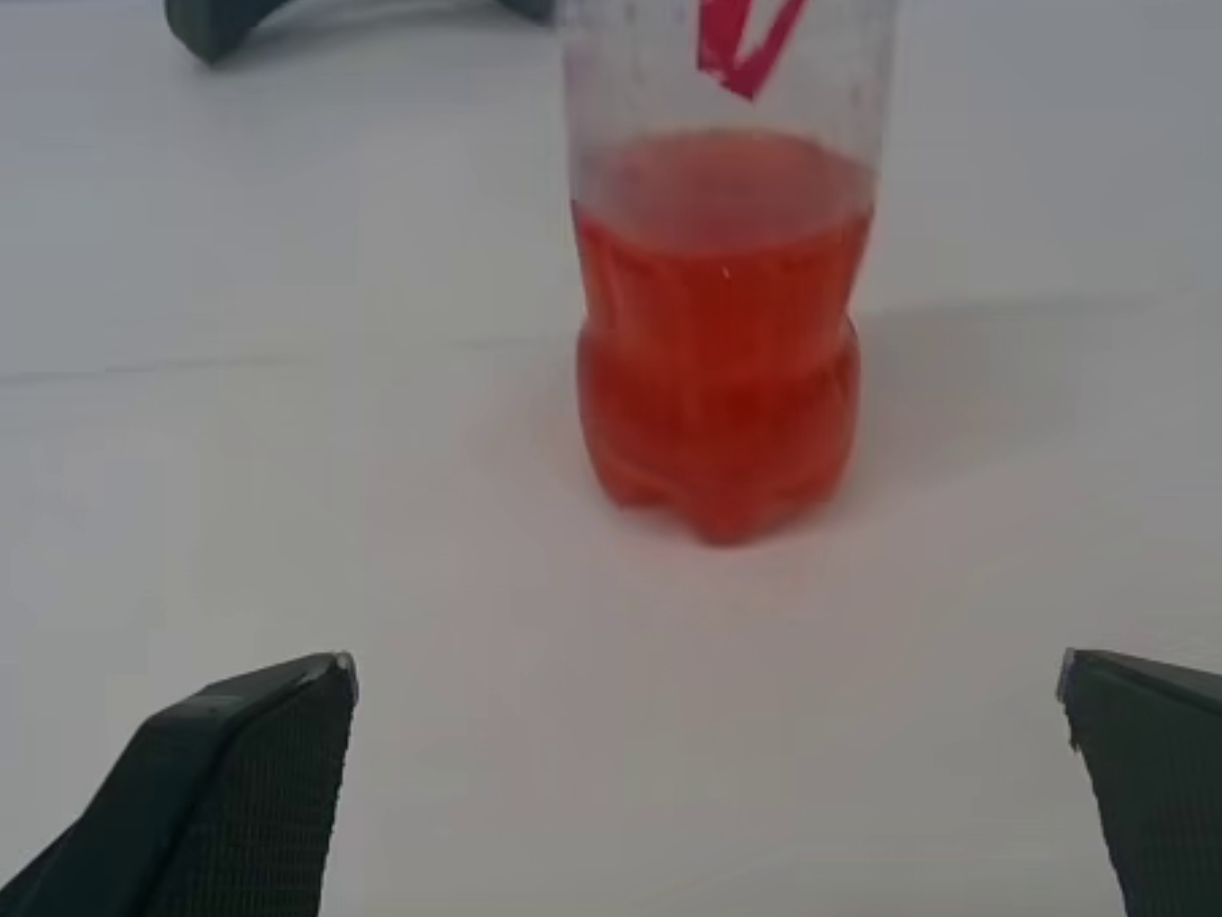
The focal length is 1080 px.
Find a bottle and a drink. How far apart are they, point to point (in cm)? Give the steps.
Bottle: at (726, 63), depth ≈ 17.3 cm
Drink: at (721, 238), depth ≈ 18.8 cm
Gap across the image ≈ 2.4 cm
Depth gap = 18.8 - 17.3 = 1.5 cm
Straight-line distance = √(gap across the image² + depth gap²) = √(2.4² + 1.5²) = 2.8 cm
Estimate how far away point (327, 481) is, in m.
0.260
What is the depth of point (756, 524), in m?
0.233
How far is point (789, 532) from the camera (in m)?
0.240
